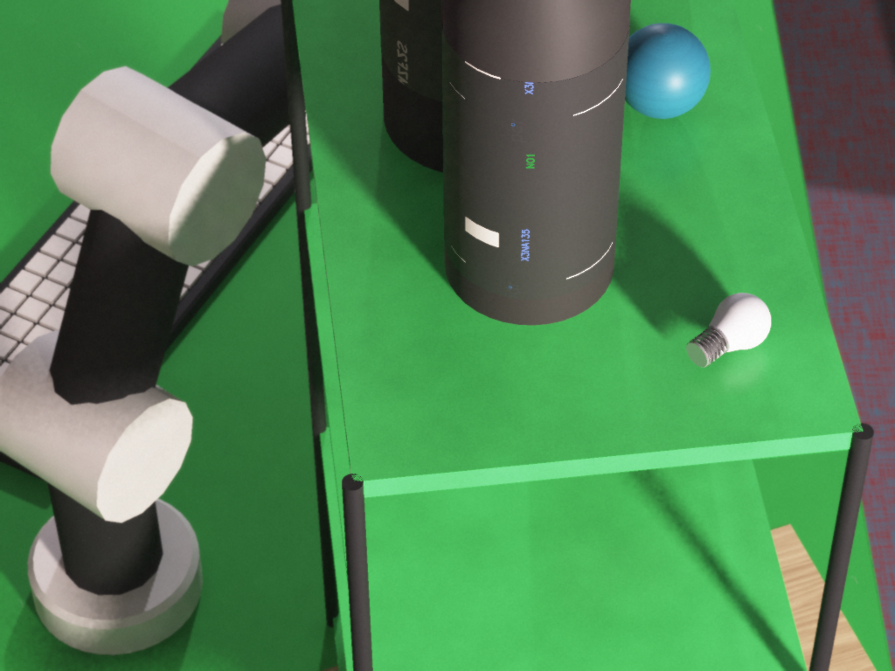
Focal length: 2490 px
I want to know how far point (62,597) is from the camera. A rough figure will do.

The camera depth at point (62,597) is 1.5m.

Point (60,539) and point (278,142): distance? A rough figure will do.

As the crow flies, point (60,539) to point (278,142) is 0.4m.

How far is the ball at pixel (665,71) from where the picture was taken? A rough figure will do.

The range from the camera to the ball at pixel (665,71) is 1.0m.

need distance point (189,532) to the bulb at pixel (731,328)
A rough figure will do.

In the real scene, point (189,532) and the bulb at pixel (731,328) are separated by 0.7m, point to point.

For the log: distance between the ball at pixel (665,71) and point (24,329)? A rough figure will do.

The vector from the ball at pixel (665,71) to point (24,329) has a length of 0.8m.

Could you estimate how far the bulb at pixel (731,328) is from the camera? A rough figure will do.

The bulb at pixel (731,328) has a depth from the camera of 1.0m.

How much distance separates the camera from point (278,142)? A rough figure will do.

The distance between the camera and point (278,142) comes out to 1.8m.

Camera distance of point (24,329)? A rough figure will do.

The image puts point (24,329) at a depth of 1.7m.

